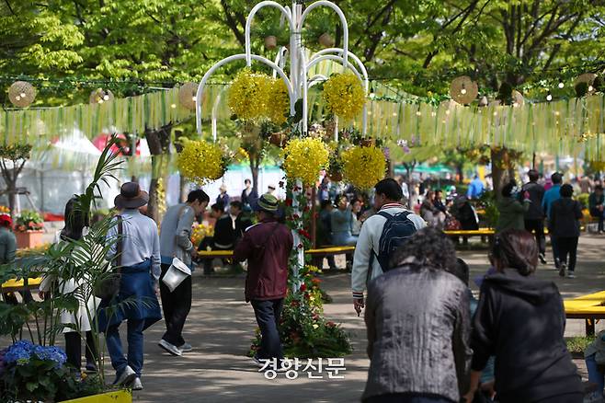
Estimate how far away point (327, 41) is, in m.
13.992
